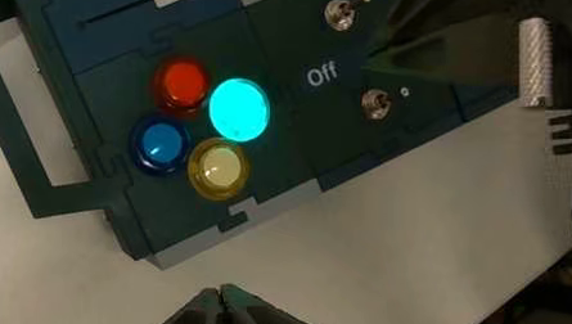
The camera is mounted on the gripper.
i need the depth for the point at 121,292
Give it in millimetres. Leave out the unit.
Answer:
353
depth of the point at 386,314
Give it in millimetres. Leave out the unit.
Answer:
424
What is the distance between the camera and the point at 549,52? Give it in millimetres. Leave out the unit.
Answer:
90
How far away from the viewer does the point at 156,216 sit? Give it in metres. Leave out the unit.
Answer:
0.281
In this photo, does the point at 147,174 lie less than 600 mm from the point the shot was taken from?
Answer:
Yep
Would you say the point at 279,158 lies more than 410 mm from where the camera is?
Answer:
Nope
